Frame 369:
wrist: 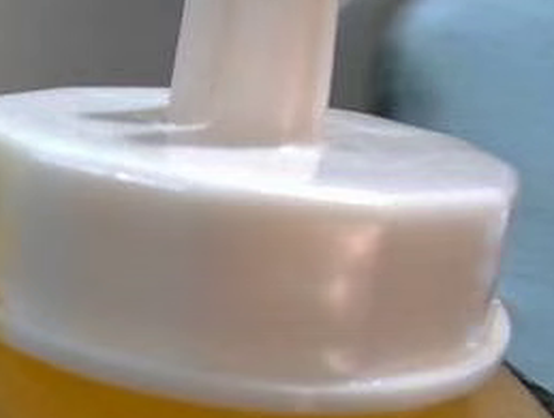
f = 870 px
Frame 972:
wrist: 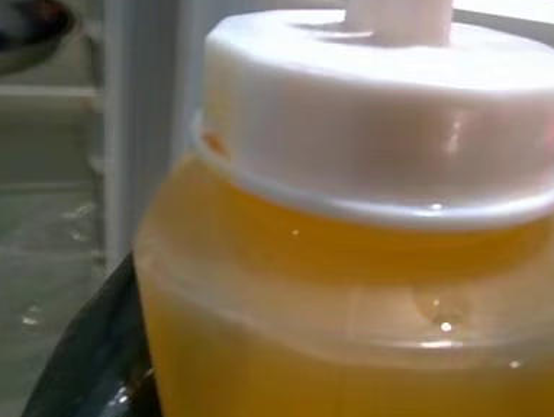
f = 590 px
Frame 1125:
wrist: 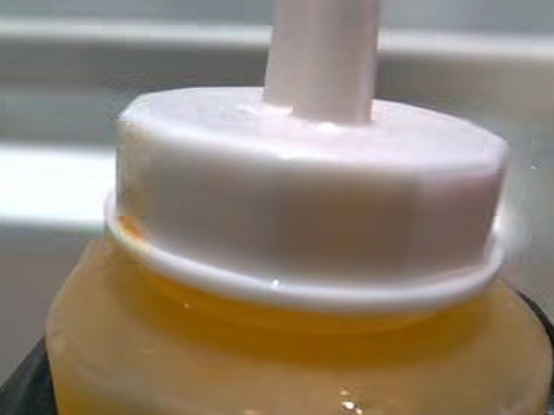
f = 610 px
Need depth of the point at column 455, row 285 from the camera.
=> 0.060 metres
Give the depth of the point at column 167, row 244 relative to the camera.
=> 0.057 metres
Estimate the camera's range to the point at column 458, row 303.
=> 0.061 metres
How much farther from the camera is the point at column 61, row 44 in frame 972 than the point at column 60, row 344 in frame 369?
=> 0.422 metres
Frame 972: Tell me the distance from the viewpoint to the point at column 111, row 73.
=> 0.318 metres
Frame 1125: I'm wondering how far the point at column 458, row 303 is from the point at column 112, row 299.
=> 0.035 metres
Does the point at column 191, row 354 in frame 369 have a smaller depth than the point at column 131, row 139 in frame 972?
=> yes
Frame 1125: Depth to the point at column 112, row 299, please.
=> 0.060 metres
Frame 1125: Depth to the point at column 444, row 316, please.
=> 0.062 metres
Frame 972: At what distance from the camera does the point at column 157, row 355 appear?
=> 0.065 metres
